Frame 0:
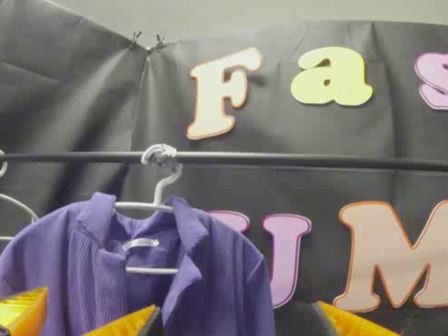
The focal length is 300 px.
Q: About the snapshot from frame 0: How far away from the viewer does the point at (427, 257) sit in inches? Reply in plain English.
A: Maybe 20.1 inches.
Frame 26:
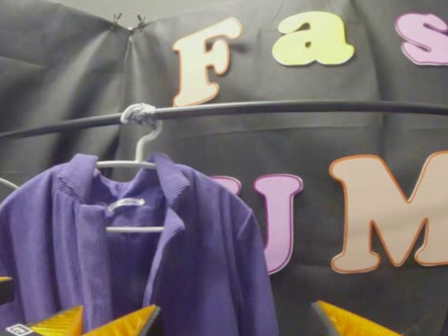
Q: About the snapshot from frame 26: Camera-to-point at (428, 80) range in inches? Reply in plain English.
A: I'd estimate 23.4 inches.
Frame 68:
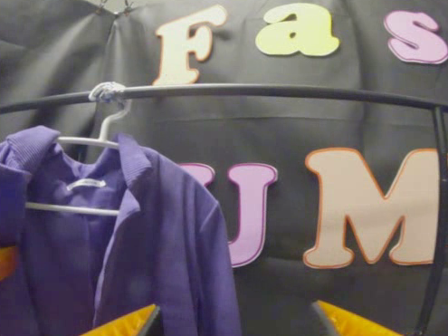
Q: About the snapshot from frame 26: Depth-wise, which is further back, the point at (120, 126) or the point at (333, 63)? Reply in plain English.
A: The point at (120, 126) is farther.
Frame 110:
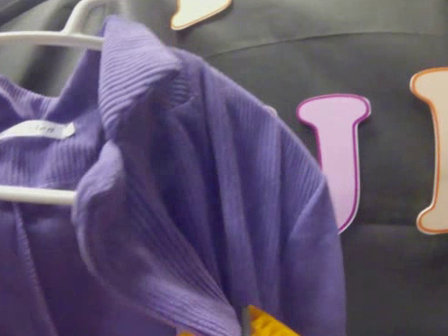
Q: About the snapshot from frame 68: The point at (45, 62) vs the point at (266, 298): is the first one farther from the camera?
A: Yes.
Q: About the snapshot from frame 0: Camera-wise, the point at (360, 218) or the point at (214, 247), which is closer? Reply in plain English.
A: That's the point at (214, 247).
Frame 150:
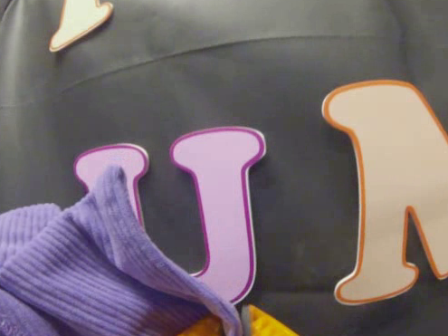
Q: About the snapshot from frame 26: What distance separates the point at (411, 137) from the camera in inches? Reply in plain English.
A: About 22.9 inches from the camera.
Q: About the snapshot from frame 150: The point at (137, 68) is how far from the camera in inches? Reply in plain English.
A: Close to 15.5 inches.
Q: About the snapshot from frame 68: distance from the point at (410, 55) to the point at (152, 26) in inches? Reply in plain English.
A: About 34.9 inches, straight-line.
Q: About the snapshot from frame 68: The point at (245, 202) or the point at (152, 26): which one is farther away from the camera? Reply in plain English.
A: The farther one is the point at (152, 26).
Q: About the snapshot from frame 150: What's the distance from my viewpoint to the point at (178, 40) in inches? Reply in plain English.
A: It's 15.1 inches away.
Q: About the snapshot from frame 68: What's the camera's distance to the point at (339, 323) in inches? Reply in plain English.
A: It's roughly 4.1 inches from the lens.
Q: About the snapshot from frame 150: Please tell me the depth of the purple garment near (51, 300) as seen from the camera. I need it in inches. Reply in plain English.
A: 3.9 inches, roughly.
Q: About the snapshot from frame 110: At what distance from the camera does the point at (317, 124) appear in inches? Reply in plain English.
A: Approximately 17.9 inches.
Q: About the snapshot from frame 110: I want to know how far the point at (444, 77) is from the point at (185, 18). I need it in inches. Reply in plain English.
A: That's roughly 21.9 inches.
